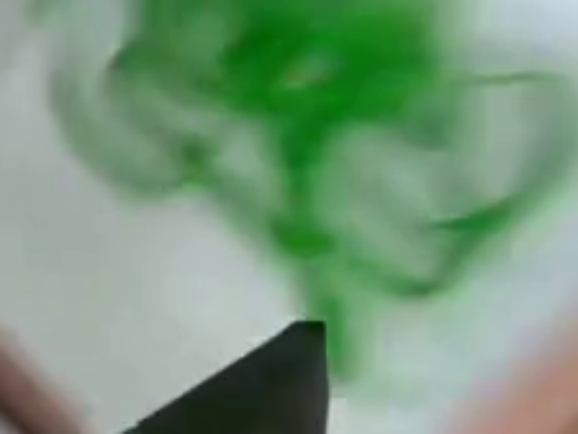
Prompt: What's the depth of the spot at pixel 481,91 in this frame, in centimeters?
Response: 19.9

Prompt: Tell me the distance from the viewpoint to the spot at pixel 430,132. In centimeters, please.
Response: 20.5

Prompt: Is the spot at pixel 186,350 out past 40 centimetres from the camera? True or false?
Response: false

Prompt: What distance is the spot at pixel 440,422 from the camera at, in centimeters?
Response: 22.7

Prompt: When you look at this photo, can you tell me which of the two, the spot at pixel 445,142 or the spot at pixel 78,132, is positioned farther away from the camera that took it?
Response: spot at pixel 78,132

